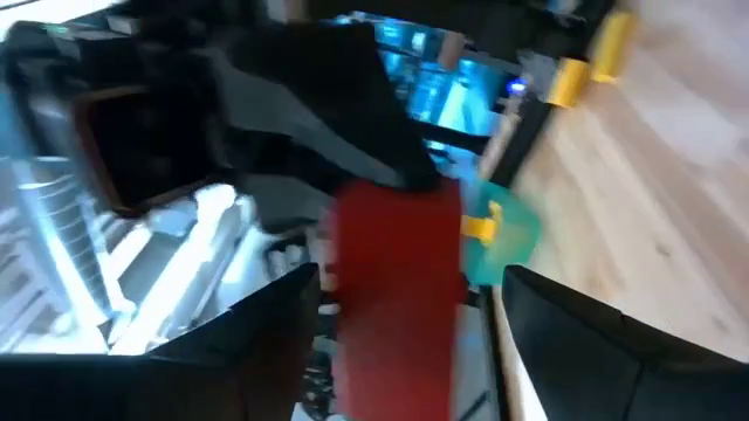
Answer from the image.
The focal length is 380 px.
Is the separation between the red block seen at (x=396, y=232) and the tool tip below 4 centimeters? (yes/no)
yes
